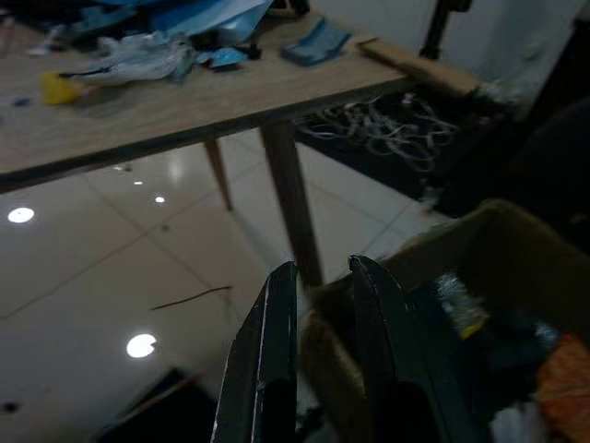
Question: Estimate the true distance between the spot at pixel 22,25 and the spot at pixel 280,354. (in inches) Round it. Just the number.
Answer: 23

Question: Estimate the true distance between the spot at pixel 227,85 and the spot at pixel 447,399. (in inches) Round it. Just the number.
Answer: 14

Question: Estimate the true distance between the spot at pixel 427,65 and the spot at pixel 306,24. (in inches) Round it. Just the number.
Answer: 8

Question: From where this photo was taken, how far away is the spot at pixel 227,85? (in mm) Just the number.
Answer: 369

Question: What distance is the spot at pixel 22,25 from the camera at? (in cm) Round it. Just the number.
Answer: 47

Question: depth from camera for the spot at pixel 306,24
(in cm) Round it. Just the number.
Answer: 50

